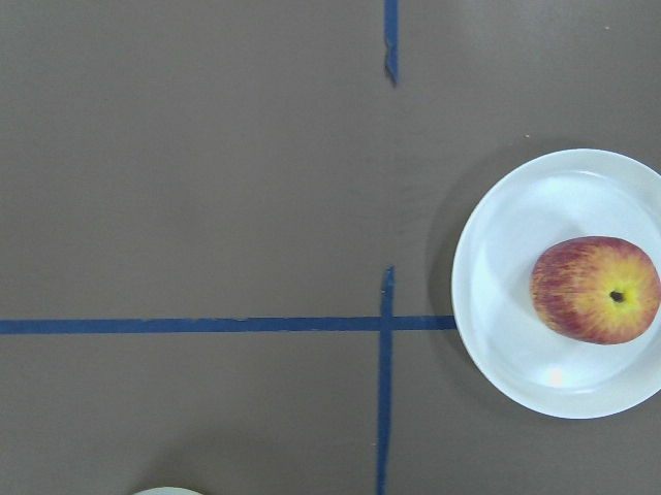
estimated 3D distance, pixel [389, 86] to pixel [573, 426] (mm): 267
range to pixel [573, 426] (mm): 332
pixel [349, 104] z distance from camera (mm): 323
